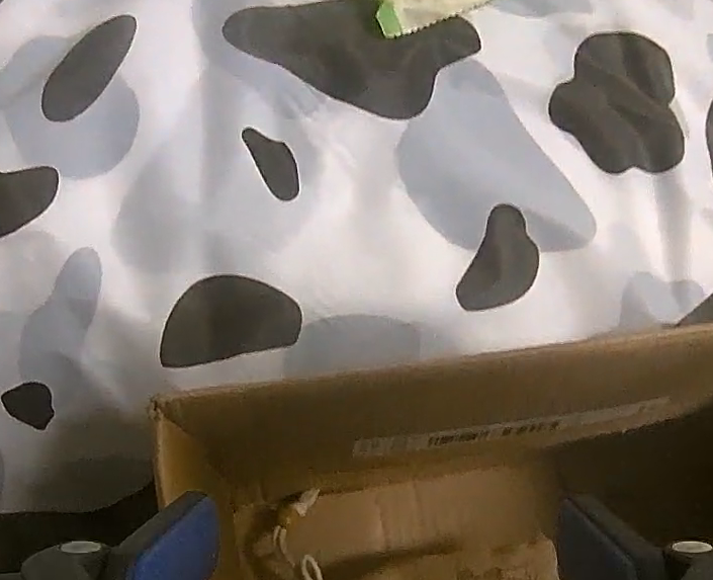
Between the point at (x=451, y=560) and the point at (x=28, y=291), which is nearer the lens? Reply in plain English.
Going with the point at (x=28, y=291).
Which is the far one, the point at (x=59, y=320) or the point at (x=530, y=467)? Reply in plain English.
The point at (x=530, y=467), it's more distant.
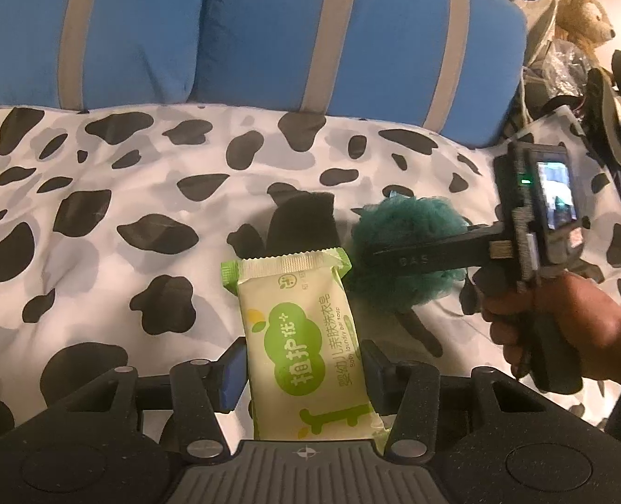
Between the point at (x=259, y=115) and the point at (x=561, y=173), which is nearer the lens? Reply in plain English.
Going with the point at (x=561, y=173).
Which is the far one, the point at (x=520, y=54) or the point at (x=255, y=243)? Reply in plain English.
The point at (x=520, y=54), it's more distant.
